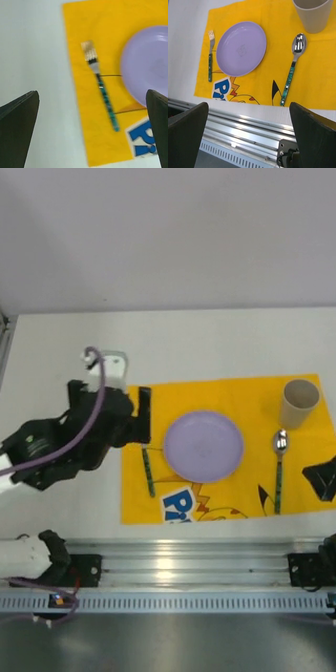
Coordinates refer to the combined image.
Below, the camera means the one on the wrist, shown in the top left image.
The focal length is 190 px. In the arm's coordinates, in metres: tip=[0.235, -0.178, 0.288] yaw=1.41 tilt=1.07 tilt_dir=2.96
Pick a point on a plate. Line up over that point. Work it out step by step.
Plate: pixel (164, 65)
Where the gripper would land: (90, 104)
Offset right in the picture ≈ 0.176 m
Offset up in the picture ≈ 0.089 m
Picture right, in the arm's axes = (cos(yaw), sin(yaw)) = (cos(1.41), sin(1.41)) = (0.160, 0.987)
Picture up, in the arm's axes = (-sin(yaw), cos(yaw)) = (-0.987, 0.160)
Move = offset right * picture right + offset up * picture up = 0.176 * (0.160, 0.987) + 0.089 * (-0.987, 0.160) = (-0.060, 0.188) m
New position = tip + move = (0.235, -0.178) + (-0.060, 0.188) = (0.175, 0.010) m
Length of the move = sqrt((-0.060)^2 + 0.188^2) = 0.197 m
Lined up before the move (within 0.02 m)? 0.197 >= 0.02, so no
